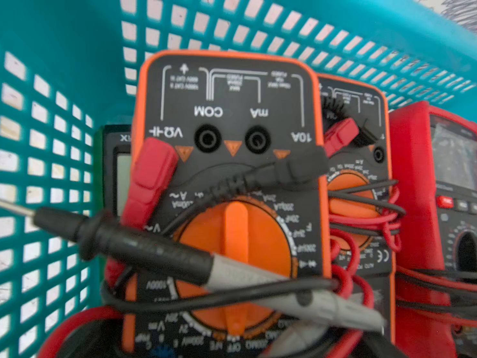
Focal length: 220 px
If the picture were rotated 90 degrees to the left, would the red multimeter at 442,217 sit above or below the orange multimeter at 228,200?
=> above
Sweeping your eyes across the image from right to left, which do you reach first, the orange multimeter at 228,200 or the red multimeter at 442,217?
=> the red multimeter
